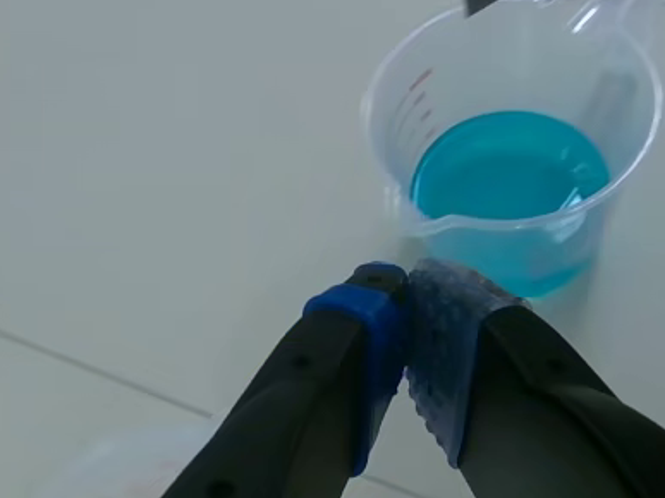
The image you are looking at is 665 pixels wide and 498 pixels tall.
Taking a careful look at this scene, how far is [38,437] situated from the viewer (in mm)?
309

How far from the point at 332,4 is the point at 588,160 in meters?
0.18

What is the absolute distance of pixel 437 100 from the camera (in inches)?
10.82

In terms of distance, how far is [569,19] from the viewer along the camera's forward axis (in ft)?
0.80

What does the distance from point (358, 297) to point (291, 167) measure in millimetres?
238

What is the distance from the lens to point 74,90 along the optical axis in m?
0.40

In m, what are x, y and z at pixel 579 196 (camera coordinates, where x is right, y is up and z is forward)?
(0.101, 0.021, 0.274)

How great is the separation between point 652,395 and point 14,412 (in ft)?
0.92

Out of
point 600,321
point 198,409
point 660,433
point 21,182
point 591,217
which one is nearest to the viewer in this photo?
point 660,433

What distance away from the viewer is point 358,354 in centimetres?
10.1

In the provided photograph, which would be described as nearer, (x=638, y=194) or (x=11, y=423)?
(x=638, y=194)

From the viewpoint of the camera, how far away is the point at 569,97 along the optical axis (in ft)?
0.88

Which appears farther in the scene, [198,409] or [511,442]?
[198,409]

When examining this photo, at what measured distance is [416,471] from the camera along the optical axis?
26.1 centimetres

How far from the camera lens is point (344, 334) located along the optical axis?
99 mm

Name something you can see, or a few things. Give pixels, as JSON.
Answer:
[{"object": "blue beaker", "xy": [512, 176]}]

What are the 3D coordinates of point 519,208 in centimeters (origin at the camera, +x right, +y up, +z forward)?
(7.8, 1.7, 28.1)

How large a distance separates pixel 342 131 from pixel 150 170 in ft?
0.35
